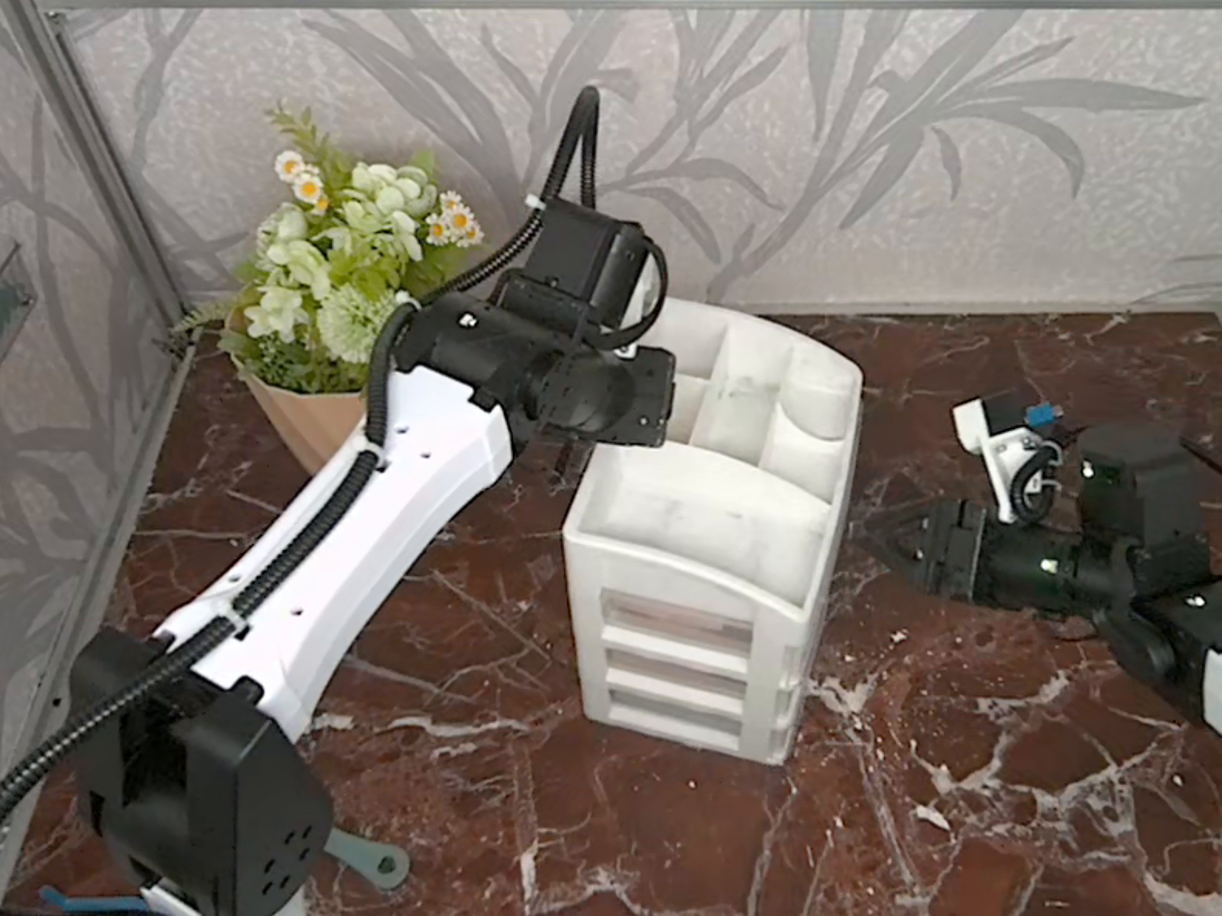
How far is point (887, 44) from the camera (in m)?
1.037
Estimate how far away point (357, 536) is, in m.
0.506
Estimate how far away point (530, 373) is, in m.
0.574
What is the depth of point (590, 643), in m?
0.837
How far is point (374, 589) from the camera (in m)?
0.523
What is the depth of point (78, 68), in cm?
102.0
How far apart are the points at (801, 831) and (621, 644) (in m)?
0.209
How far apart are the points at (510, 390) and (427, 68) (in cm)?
59.3
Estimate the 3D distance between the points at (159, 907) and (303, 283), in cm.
46.1
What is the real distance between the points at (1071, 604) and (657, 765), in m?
0.368
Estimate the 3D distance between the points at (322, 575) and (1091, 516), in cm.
45.0
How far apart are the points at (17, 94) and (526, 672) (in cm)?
66.7
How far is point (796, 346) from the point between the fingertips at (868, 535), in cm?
15.5
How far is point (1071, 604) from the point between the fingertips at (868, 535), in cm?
15.5
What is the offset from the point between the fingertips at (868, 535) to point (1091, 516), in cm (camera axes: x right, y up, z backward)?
11.0, 2.6, 13.7
